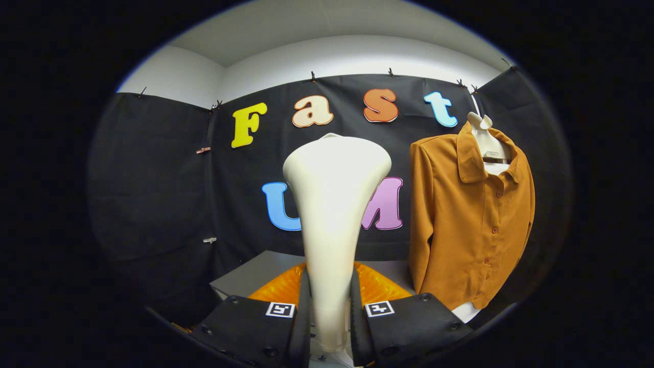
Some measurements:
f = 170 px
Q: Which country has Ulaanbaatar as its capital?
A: Ulaanbaatar is the capital of Mongolia.
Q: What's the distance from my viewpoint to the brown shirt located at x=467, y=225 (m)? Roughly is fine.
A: 0.27 metres
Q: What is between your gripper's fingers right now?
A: I'm holding a smooth white object that is wide and rounded at the top and narrows toward the bottom.
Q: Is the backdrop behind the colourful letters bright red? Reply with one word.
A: No
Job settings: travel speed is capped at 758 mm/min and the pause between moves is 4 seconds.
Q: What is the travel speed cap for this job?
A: 758 mm/min
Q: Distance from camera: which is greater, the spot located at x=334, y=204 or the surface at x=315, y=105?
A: The surface at x=315, y=105
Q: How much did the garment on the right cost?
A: I can't tell from the photo.
